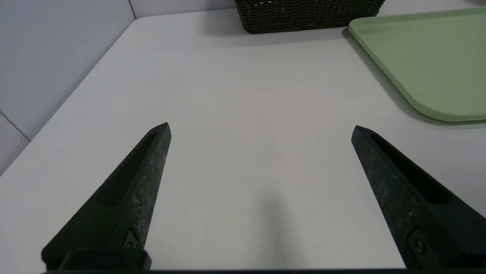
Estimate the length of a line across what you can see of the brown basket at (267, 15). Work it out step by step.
Actual span: about 21.8 cm
Opposite edges: (240, 16), (365, 16)
Span in the image = 365 - 240 = 125 px
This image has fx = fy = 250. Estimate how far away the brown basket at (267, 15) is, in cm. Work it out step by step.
Distance from the camera = focal length * actual span / span in the image = 250 * 21.8 / 125 = 43.6 cm
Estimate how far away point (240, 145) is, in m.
0.245
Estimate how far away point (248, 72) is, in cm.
34.5
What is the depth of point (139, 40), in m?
0.469
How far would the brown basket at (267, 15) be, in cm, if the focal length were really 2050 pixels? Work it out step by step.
Distance from the camera = focal length * actual span / span in the image = 2050 * 21.8 / 125 = 357.5 cm
